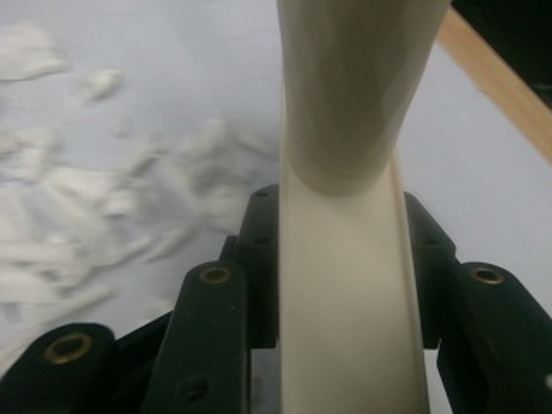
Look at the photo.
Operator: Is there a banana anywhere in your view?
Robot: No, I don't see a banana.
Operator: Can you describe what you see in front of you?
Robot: My dark gripper fingers are on either side of a cream-coloured piece with a thick, rounded post rising from a flat, narrow base. Behind it is a pale surface with blurry white scraps scattered on the left, and a wood-coloured strip crosses the upper right corner.
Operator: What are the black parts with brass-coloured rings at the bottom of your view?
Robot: My gripper's fingers
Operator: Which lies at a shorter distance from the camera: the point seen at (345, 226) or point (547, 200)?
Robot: It's the point seen at (345, 226).
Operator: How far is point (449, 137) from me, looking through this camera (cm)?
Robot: The depth is 22.0 cm.
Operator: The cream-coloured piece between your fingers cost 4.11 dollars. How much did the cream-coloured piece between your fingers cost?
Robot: 4.11 dollars
